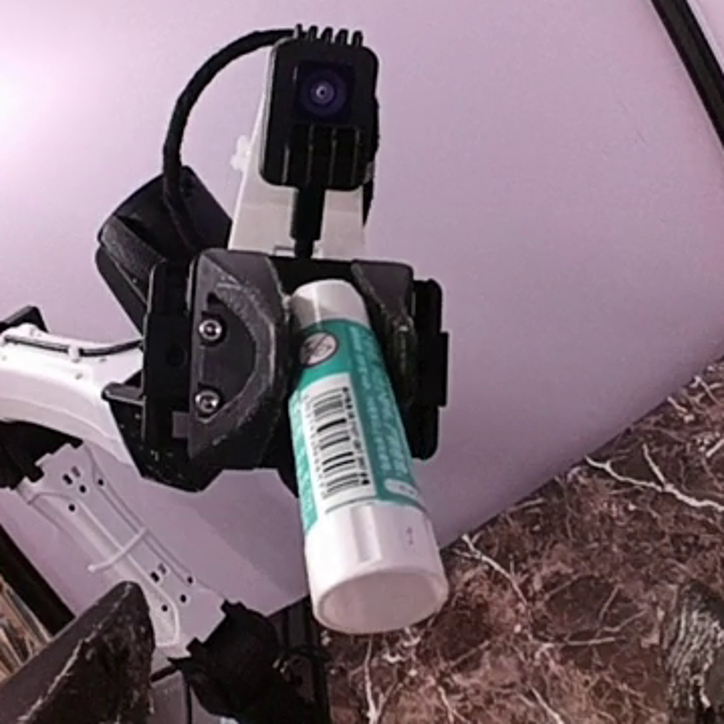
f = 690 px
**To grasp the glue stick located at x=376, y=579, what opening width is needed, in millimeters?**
21

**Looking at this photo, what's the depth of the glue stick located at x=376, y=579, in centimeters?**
10.4

